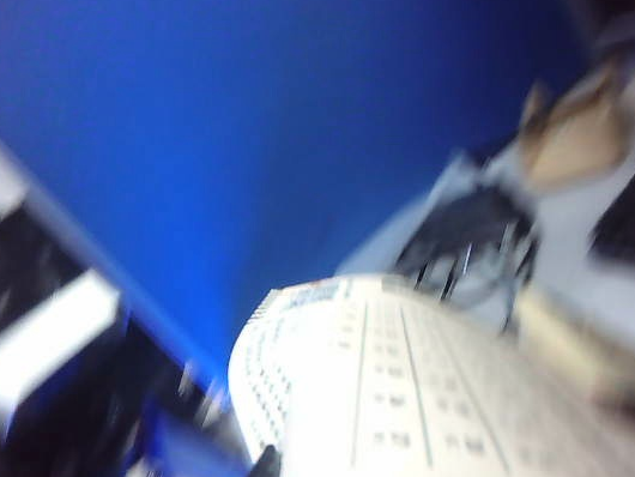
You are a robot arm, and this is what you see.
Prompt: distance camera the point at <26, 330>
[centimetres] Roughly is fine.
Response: 22 centimetres.

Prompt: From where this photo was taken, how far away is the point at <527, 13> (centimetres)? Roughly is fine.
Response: 64 centimetres.

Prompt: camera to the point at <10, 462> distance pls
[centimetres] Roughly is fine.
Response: 25 centimetres.

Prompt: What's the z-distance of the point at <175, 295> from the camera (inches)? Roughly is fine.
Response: 22 inches.

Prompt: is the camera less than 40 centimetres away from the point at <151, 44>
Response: Nope.

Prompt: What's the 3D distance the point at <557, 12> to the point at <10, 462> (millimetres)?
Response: 701 millimetres.

